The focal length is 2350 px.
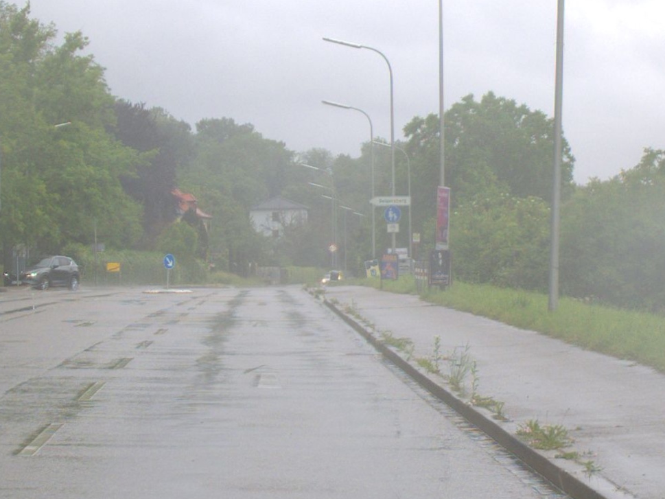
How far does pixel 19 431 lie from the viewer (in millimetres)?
18460

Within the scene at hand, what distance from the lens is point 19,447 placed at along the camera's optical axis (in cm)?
1699

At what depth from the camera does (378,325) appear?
4258 cm

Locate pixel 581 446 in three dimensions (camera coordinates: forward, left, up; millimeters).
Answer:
(16111, -1699, -1338)

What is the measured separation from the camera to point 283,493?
14245 mm

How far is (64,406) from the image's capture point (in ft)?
69.2

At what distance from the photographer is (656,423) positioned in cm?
1789

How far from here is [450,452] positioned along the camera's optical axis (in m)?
17.1

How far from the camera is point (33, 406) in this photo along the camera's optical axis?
68.6 feet

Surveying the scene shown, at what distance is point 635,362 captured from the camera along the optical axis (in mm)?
25637
